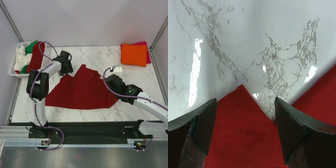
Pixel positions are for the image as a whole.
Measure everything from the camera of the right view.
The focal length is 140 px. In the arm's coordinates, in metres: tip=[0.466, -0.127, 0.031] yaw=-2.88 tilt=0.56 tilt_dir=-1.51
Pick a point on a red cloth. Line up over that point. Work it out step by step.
Red cloth: at (241, 129)
Spot straight below the gripper: (243, 96)
Error right in the image ≈ -0.004 m
Error up in the image ≈ -0.047 m
Image right, in the arm's axes = (cos(yaw), sin(yaw)) = (cos(-2.88), sin(-2.88)) = (-0.966, -0.259)
Image up, in the arm's axes = (-sin(yaw), cos(yaw)) = (0.259, -0.966)
Move = error right · image right + error up · image up = -0.004 · (-0.966, -0.259) + (-0.047) · (0.259, -0.966) = (-0.008, 0.046) m
New position = tip + move = (0.466, -0.127) + (-0.008, 0.046) = (0.458, -0.081) m
Length of the move = √((-0.008)² + 0.046²) = 0.047 m
Already lined up (within 0.02 m)? 0.047 ≥ 0.02, so no
